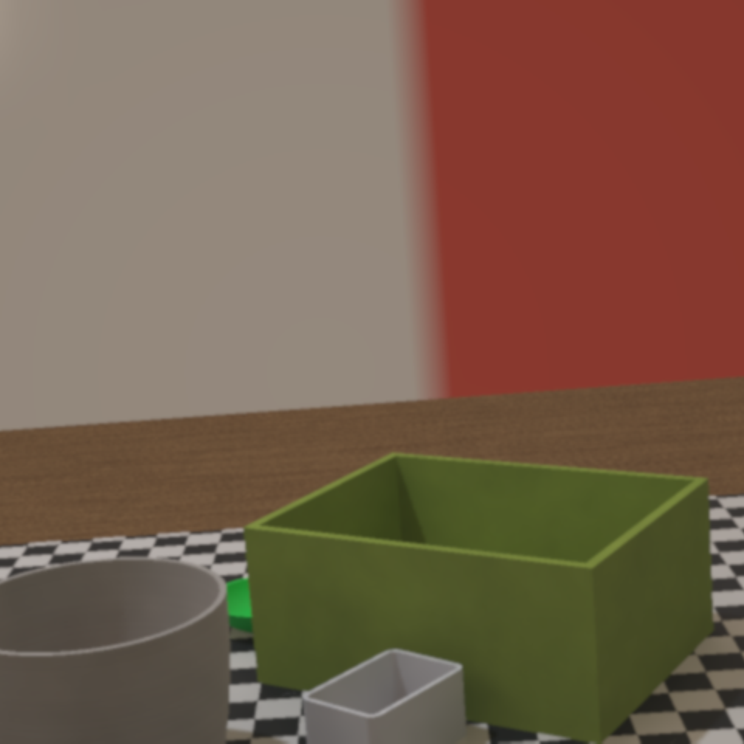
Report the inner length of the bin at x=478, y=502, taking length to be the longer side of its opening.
225 millimeters
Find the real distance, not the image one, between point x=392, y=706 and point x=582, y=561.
262 millimeters
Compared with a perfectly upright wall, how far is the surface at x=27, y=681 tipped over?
1°
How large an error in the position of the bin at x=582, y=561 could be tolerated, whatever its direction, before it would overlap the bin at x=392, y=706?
8 millimeters
